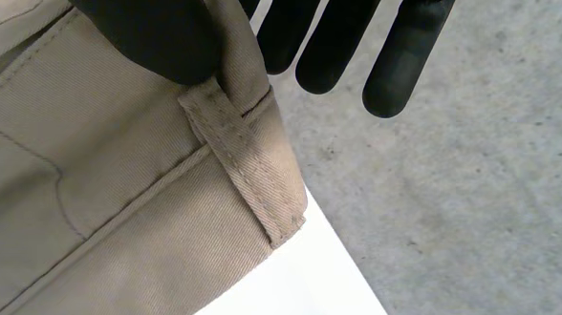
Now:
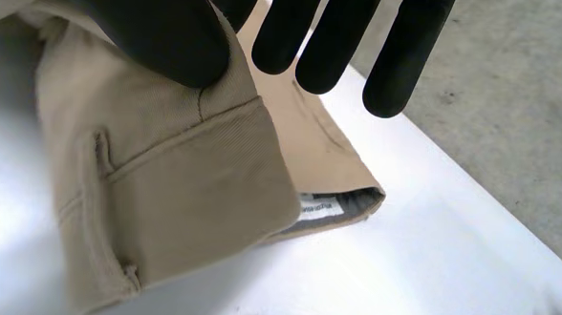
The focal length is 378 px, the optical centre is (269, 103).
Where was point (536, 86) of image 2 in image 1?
[398, 162]
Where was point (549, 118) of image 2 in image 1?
[401, 192]
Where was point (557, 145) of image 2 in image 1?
[403, 216]
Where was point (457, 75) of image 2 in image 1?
[339, 136]
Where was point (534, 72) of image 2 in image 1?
[399, 150]
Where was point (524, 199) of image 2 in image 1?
[369, 255]
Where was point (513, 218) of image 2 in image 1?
[357, 270]
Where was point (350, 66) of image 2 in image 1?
hidden
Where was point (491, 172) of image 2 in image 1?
[349, 227]
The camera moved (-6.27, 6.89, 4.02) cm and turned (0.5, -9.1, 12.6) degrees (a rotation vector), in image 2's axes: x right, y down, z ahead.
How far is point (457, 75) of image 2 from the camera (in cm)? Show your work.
In image 1: (339, 136)
Lens distortion: small
Without the rotation = (339, 136) rotated by (-0.5, 9.1, -12.6) degrees = (409, 117)
Shift in x = 409 - 457 = -48 px
Pixels from centre = 409 - 269 = 140 px
Depth = (focal length * move right - pixels from centre * move ahead) / shift = (378 * (-6.27) - 140 * 4.02) / (-48) = (-2370.06 - 562.8) / (-48) = -2932.86 / (-48) = 61.1 cm
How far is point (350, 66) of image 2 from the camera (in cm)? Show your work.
In image 1: hidden, so can't triangulate
Estimated depth ~ 68.7 cm
